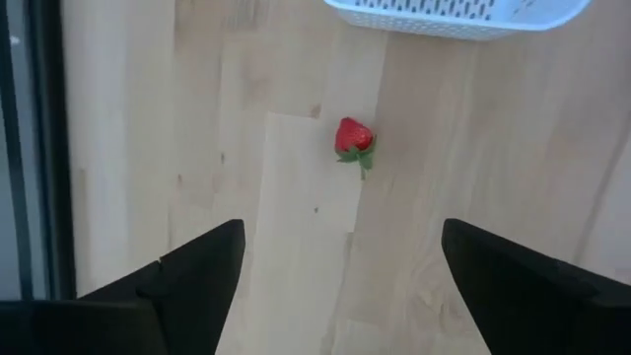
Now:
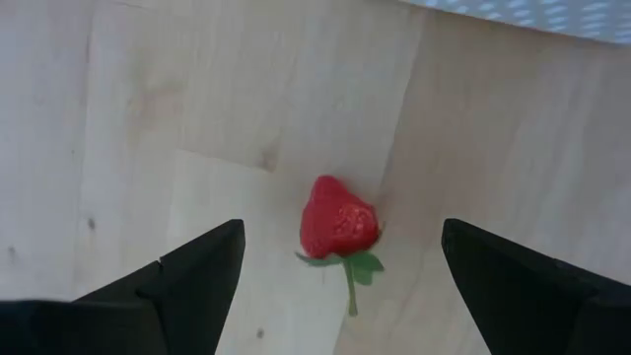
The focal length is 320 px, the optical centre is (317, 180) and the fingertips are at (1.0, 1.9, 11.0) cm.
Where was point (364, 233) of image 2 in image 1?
[365, 139]
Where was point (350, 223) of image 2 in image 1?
[358, 134]
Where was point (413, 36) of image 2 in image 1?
[383, 46]
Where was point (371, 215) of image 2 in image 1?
[368, 131]
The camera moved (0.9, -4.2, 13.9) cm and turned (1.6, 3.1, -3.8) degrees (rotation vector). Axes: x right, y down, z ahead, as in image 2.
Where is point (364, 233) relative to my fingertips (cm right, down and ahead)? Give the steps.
In image 1: (365, 139)
Lens distortion: small
Without the rotation = (365, 139) rotated by (-1.6, -3.1, 3.8) degrees = (350, 151)
Parallax in y = 151 - 233 = -82 px
Pixels from centre = 151 - 180 = -29 px
Depth = (focal length * move down - pixels from centre * move ahead) / parallax = (320 * (-4.2) - (-29) * 13.9) / (-82) = (-1344 - (-403.1)) / (-82) = -940.9 / (-82) = 11.5 cm
Right of the camera = (x - centre x) * depth / focal length = (364 - 317) * 11.5 / 320 = 1.7 cm
Down from the camera = (y - centre y) * depth / focal length = (233 - 180) * 11.5 / 320 = 1.9 cm
Offset = (right, down, depth) - fingertips = (1.7, 1.9, 11.5) - (1.0, 1.9, 11.0) = (0.7, 0.0, 0.5) cm
If I closed now, would that point be between the fingertips? yes
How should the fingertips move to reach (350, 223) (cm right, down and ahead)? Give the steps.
In image 1: (358, 134)
Lens distortion: small
Without the rotation = (358, 134) rotated by (-1.6, -3.1, 3.8) degrees = (343, 146)
Parallax in y = 146 - 223 = -77 px
Pixels from centre = 146 - 180 = -34 px
Depth = (focal length * move down - pixels from centre * move ahead) / parallax = (320 * (-4.2) - (-34) * 13.9) / (-77) = (-1344 - (-472.6)) / (-77) = -871.4 / (-77) = 11.3 cm
Right of the camera = (x - centre x) * depth / focal length = (350 - 317) * 11.3 / 320 = 1.2 cm
Down from the camera = (y - centre y) * depth / focal length = (223 - 180) * 11.3 / 320 = 1.5 cm
Offset = (right, down, depth) - fingertips = (1.2, 1.5, 11.3) - (1.0, 1.9, 11.0) = (0.2, -0.4, 0.3) cm
If I closed now, would that point be between the fingertips? yes
